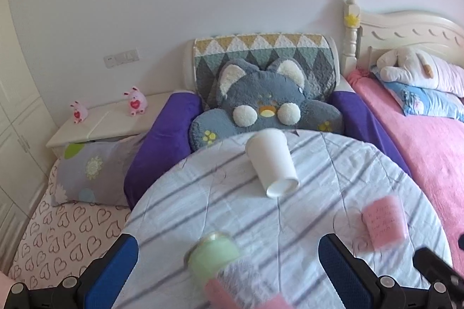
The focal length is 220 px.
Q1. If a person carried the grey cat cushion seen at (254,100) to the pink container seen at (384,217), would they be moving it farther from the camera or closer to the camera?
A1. Closer

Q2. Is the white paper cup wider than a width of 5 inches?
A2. Nope

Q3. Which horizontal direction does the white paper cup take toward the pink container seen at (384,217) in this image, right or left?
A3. Right

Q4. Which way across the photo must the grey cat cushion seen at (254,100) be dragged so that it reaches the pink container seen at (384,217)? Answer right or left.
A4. Right

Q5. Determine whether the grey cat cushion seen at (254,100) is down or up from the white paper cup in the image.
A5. Up

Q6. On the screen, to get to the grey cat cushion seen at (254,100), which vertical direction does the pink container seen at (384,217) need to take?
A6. Up

